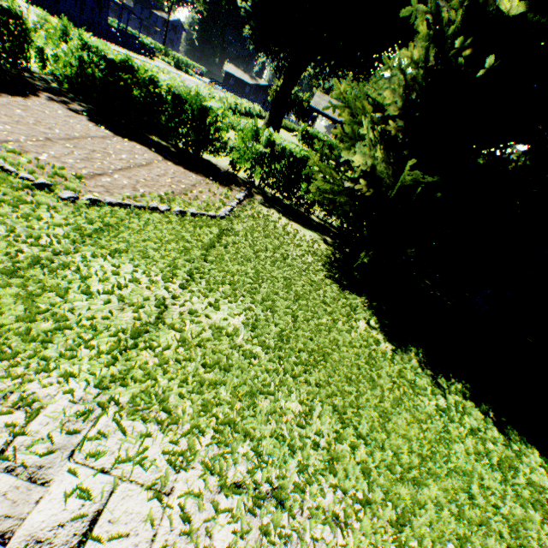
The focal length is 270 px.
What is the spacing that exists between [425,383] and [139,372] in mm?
4259

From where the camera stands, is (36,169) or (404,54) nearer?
(36,169)

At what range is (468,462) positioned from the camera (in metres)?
3.45

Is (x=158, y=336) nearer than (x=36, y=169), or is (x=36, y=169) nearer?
(x=158, y=336)

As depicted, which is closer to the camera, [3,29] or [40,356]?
[40,356]

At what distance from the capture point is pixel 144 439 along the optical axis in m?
2.18

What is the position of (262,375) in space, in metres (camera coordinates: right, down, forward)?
(-0.14, 1.20, 3.23)

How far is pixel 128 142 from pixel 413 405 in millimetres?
9095

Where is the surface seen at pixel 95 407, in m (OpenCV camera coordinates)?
(-1.46, 1.09, 2.24)

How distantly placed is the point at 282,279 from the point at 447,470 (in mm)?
3520

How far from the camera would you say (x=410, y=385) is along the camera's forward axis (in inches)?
167

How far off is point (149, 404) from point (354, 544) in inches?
81.2

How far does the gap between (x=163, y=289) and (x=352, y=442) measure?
9.53ft

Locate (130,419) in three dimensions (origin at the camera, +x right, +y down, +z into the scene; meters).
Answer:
(-1.19, 1.21, 2.27)

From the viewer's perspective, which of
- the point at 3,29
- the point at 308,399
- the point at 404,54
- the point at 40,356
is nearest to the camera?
the point at 40,356

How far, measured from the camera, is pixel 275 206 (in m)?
8.86

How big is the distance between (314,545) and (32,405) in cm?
239

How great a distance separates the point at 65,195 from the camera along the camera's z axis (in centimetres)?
421

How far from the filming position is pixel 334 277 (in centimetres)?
624

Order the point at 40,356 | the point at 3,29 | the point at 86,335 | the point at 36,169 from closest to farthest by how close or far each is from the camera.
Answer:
the point at 40,356 < the point at 86,335 < the point at 36,169 < the point at 3,29

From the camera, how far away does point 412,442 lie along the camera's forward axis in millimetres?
3287

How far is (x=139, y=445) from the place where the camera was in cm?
212

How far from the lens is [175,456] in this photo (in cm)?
219
